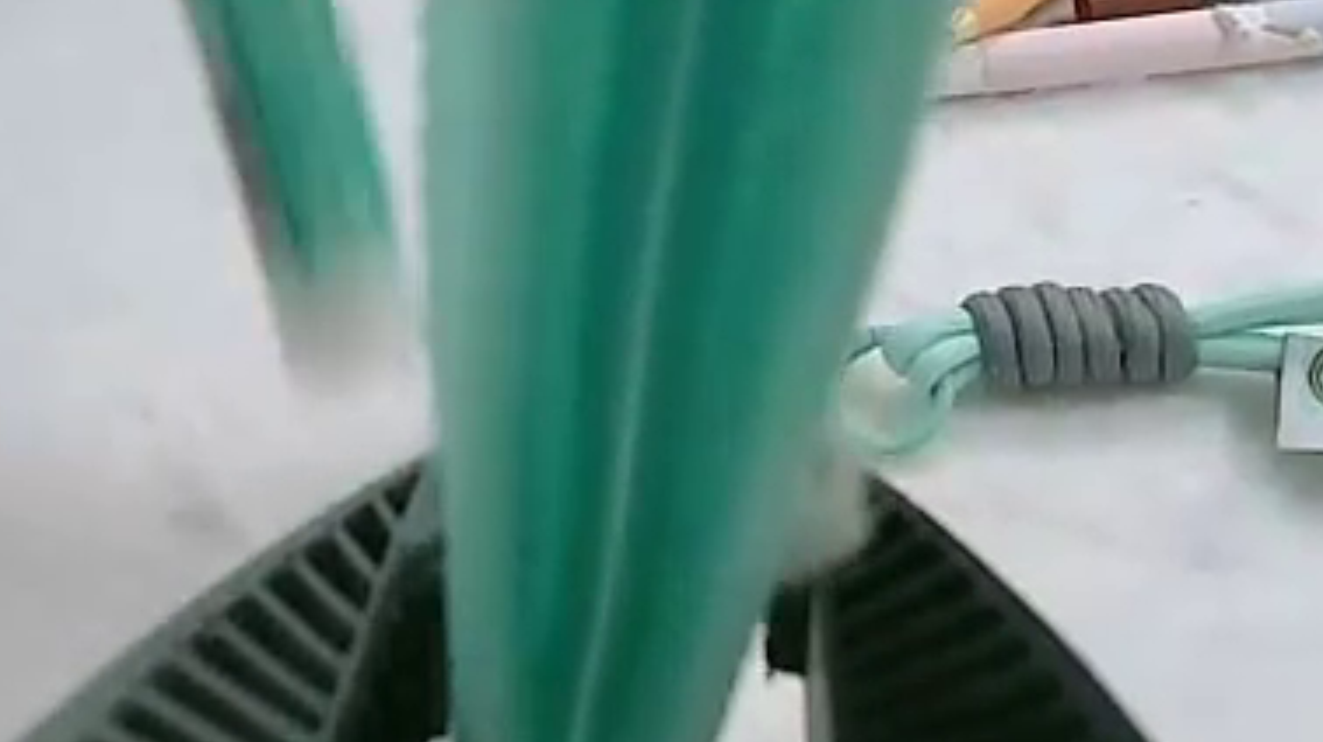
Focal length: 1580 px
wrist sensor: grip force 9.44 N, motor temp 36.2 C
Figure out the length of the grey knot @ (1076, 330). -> It's about 3.6cm long.
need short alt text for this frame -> blurry green object between gripper jaws
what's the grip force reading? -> 9.44 N
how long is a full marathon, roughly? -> about 42.2 km
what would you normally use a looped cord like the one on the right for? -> hanging or attaching things
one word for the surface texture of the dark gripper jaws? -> ribbed
